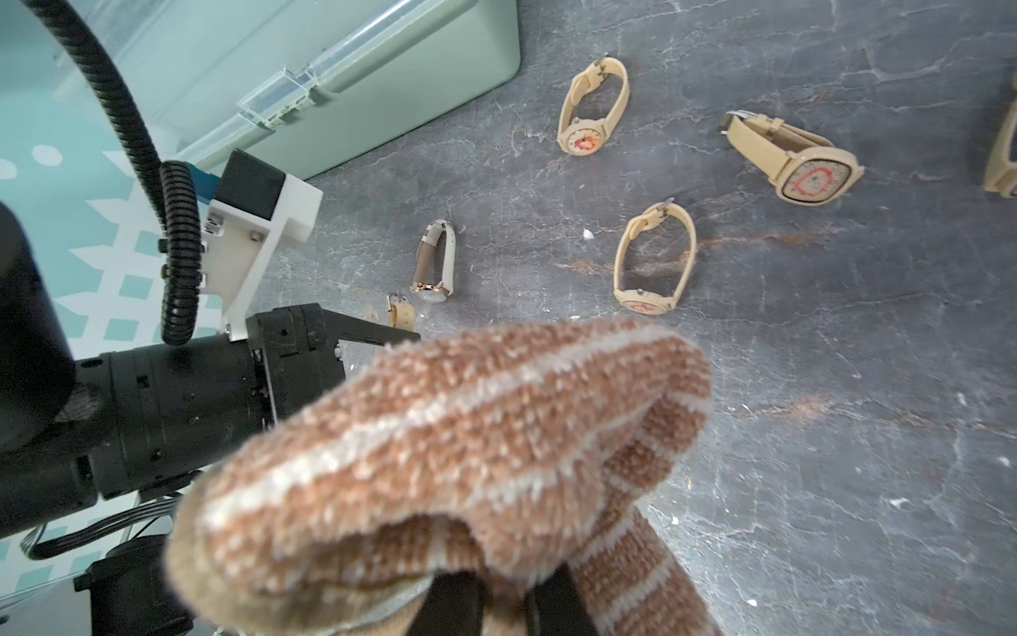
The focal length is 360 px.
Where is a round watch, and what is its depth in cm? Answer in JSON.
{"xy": [648, 303], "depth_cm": 24.0}
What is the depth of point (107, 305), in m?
0.478
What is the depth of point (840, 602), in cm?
19.7
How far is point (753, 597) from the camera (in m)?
0.214
